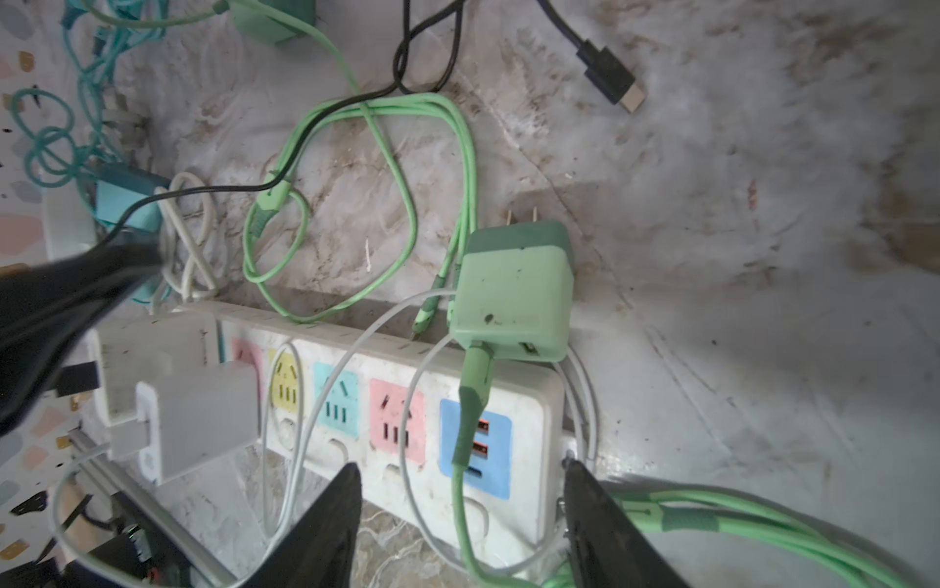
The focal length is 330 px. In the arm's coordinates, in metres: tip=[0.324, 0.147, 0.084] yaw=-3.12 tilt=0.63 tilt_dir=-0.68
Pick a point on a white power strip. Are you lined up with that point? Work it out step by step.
White power strip: at (514, 480)
Where the gripper would land if lowered straight down: (513, 424)
Error right in the picture ≈ 0.001 m
Error up in the picture ≈ -0.023 m
Picture right, in the arm's axes = (cos(yaw), sin(yaw)) = (cos(-3.12), sin(-3.12)) = (-1.000, -0.022)
Picture up, in the arm's axes = (-sin(yaw), cos(yaw)) = (0.022, -1.000)
Move = error right * picture right + error up * picture up = 0.001 * (-1.000, -0.022) + (-0.023) * (0.022, -1.000) = (-0.002, 0.023) m
Goal = tip + move = (0.324, 0.147) + (-0.002, 0.023) = (0.322, 0.170) m
Length of the move = sqrt((-0.002)^2 + 0.023^2) = 0.023 m
Lined up (within 0.02 m)? 0.023 >= 0.02, so no
